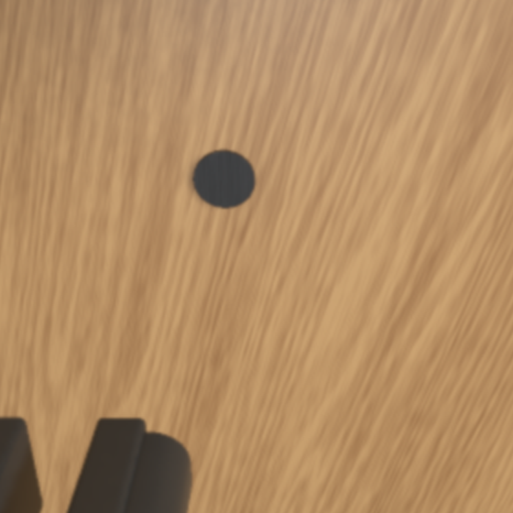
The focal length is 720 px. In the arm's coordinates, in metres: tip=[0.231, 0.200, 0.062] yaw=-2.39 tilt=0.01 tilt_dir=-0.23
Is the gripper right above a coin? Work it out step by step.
Coin: at (224, 178)
Where the gripper would land: (181, 159)
Gap right in the picture ≈ 0.013 m
Gap up in the picture ≈ -0.005 m
Picture right, in the arm's axes = (cos(yaw), sin(yaw)) = (cos(-2.39), sin(-2.39)) = (-0.731, -0.683)
Picture up, in the arm's axes = (-sin(yaw), cos(yaw)) = (0.683, -0.731)
Move = gap right · picture right + gap up · picture up = 0.013 · (-0.731, -0.683) + (-0.005) · (0.683, -0.731) = (-0.013, -0.005) m
Goal = tip + move = (0.231, 0.200) + (-0.013, -0.005) = (0.218, 0.195) m
Distance to move = √((-0.013)² + (-0.005)²) = 0.014 m
Lined up (within 0.02 m)? 0.014 < 0.02, so yes
